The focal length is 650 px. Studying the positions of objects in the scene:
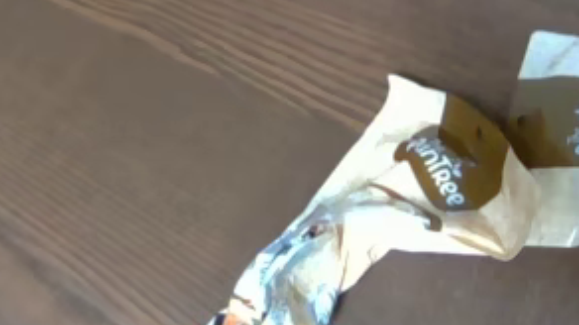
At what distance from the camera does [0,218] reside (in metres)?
0.487

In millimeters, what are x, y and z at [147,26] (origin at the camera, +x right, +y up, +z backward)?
(-118, 113, -520)

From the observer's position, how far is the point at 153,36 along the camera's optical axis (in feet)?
1.690

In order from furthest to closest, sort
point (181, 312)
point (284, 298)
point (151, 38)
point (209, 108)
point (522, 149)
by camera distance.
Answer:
point (151, 38) > point (209, 108) > point (181, 312) > point (522, 149) > point (284, 298)

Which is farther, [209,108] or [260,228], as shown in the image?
[209,108]

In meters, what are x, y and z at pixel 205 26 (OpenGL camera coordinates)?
(-0.068, 0.109, -0.508)

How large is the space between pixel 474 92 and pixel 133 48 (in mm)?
266

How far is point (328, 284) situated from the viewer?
39.6cm

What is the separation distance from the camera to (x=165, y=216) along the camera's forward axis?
459mm

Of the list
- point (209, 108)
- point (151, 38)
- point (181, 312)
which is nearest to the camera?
point (181, 312)

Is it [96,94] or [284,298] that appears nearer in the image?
[284,298]

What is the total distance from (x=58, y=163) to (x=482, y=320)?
1.050 feet

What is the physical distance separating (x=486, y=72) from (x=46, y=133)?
336mm

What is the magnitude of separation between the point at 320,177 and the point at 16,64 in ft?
0.946

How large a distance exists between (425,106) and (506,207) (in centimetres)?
9.3

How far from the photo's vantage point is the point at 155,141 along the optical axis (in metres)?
0.482

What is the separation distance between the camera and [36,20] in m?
0.548

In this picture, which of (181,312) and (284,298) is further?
(181,312)

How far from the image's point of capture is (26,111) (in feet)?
1.691

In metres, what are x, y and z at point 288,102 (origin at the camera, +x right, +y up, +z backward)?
(-0.002, 0.045, -0.470)

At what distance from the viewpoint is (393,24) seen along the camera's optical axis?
0.473m

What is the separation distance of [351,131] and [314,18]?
0.323 ft

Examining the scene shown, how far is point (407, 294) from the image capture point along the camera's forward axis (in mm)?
409
